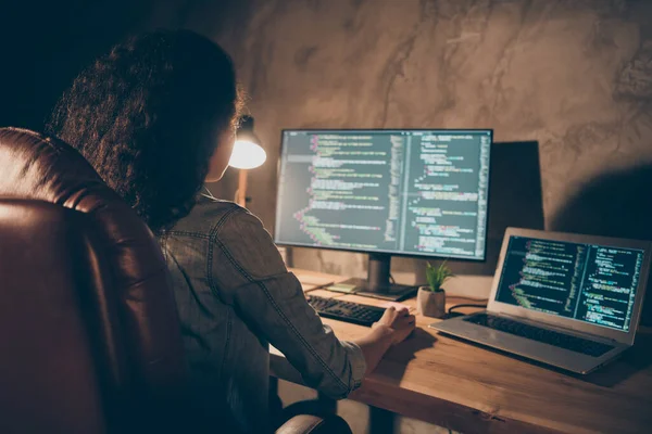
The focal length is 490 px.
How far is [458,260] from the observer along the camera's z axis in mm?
1459

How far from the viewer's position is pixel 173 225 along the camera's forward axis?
81 cm

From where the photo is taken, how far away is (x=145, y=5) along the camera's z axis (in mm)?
2252

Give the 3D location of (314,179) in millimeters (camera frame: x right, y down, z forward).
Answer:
(-37, -122, 1599)

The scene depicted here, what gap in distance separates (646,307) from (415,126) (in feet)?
2.82

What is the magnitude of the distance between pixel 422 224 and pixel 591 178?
0.49m

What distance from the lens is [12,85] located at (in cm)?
204

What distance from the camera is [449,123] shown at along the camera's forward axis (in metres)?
1.61

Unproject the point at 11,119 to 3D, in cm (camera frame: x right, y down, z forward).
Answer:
(-131, -40, 204)

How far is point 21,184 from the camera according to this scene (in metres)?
0.54

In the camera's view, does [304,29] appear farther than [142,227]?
Yes

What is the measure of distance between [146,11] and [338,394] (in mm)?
2047

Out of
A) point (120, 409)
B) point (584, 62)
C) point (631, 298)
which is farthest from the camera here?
point (584, 62)

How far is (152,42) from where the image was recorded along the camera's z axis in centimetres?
82

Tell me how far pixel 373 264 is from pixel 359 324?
0.40 metres

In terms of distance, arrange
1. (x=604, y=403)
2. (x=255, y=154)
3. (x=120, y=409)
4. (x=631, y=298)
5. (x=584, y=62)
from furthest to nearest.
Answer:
(x=255, y=154) → (x=584, y=62) → (x=631, y=298) → (x=604, y=403) → (x=120, y=409)

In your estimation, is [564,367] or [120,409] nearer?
[120,409]

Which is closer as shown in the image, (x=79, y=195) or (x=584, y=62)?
(x=79, y=195)

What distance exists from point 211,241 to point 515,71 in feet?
3.78

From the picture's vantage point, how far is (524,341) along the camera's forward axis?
105cm

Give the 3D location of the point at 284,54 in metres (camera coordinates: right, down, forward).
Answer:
(-0.16, -0.64, 1.93)

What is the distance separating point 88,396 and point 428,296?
956mm

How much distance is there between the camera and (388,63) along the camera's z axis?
171 centimetres
